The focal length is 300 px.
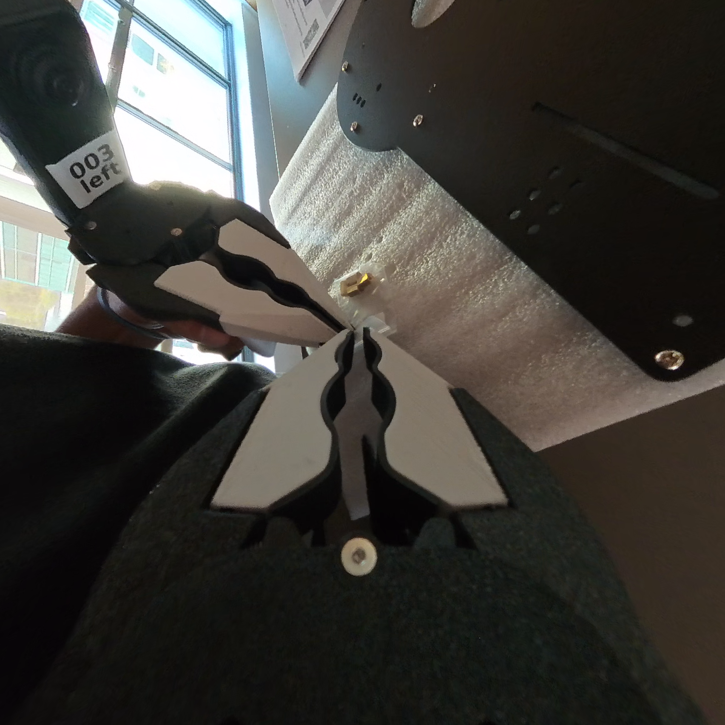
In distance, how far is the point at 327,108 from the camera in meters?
0.232

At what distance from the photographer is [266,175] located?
244.0cm

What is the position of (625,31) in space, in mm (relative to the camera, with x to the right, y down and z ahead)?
(82, -103, 95)

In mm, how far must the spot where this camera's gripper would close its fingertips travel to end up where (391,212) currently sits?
72

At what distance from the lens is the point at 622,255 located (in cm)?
8.8

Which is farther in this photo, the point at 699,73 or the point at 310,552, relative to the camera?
the point at 699,73

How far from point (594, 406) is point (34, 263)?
2.231 m

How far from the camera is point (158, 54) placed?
8.155 ft

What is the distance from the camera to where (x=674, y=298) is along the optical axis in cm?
7.9

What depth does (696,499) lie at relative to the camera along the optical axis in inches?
3.11

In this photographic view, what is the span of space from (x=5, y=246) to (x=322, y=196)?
6.800 feet

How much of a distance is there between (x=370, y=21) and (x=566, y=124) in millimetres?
174

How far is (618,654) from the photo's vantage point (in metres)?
0.044

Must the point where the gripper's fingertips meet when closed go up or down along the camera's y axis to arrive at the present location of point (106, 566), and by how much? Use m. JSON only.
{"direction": "down", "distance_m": 0.052}

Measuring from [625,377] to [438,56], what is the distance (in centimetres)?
16.9

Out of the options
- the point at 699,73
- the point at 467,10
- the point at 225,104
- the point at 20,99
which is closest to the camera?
the point at 699,73

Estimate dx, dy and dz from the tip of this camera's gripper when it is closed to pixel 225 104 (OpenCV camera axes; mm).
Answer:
(-1294, -2416, 2718)

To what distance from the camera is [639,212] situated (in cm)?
8.7

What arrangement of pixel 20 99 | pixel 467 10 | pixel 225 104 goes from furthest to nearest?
pixel 225 104 → pixel 467 10 → pixel 20 99

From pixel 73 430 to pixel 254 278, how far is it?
0.138 metres

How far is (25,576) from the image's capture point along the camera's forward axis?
0.447 ft

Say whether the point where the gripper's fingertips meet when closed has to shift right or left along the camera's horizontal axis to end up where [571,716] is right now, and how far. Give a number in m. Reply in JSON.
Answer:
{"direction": "right", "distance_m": 0.026}

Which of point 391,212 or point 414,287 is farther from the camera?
point 391,212

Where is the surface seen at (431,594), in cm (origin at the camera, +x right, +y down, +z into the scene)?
(1.1, 3.6, 4.7)

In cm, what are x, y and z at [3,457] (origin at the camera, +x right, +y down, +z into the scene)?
(-17.8, 4.7, 15.1)

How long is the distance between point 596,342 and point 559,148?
6.8cm

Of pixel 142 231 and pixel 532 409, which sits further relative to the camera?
pixel 142 231
